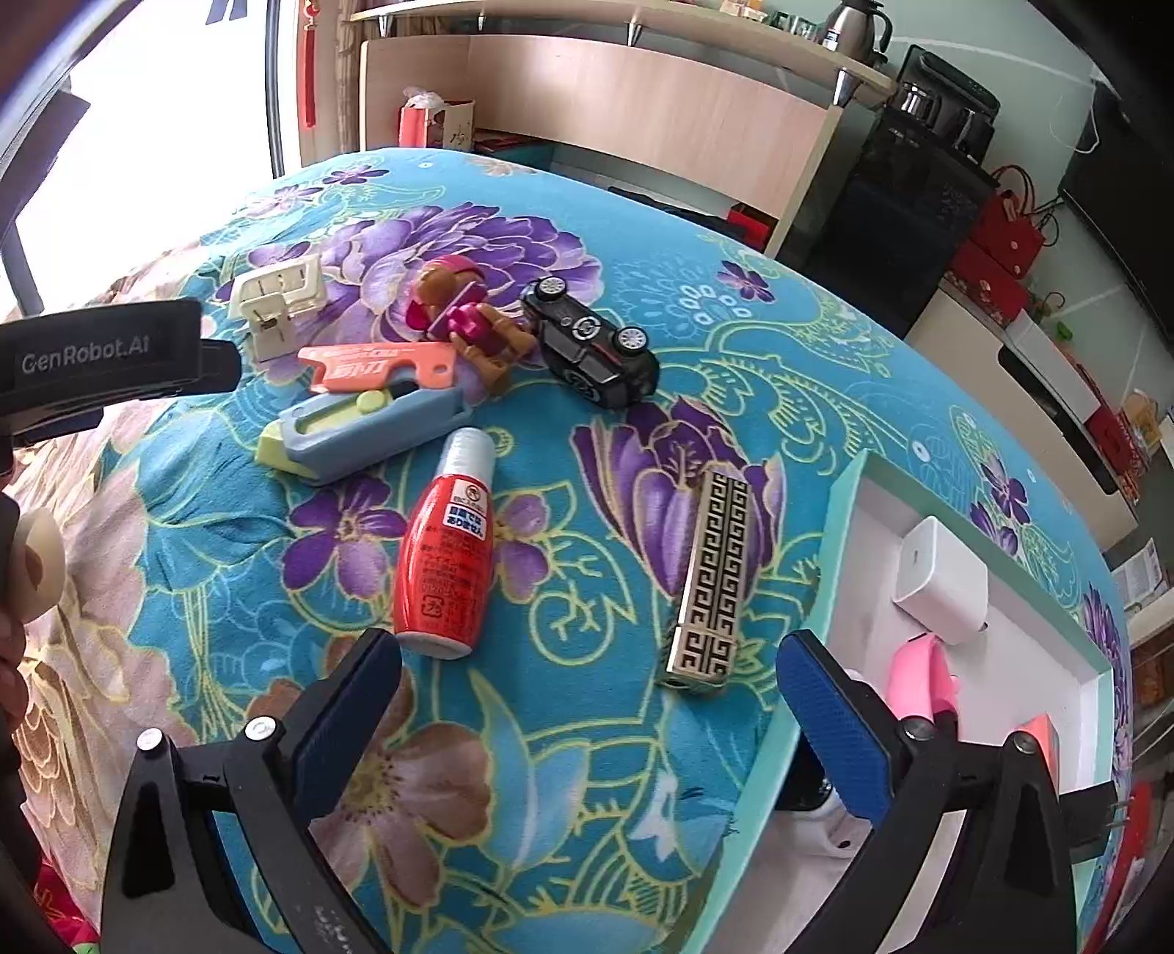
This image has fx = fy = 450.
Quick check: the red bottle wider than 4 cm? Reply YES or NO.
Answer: NO.
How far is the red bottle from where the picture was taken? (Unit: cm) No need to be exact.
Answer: 12 cm.
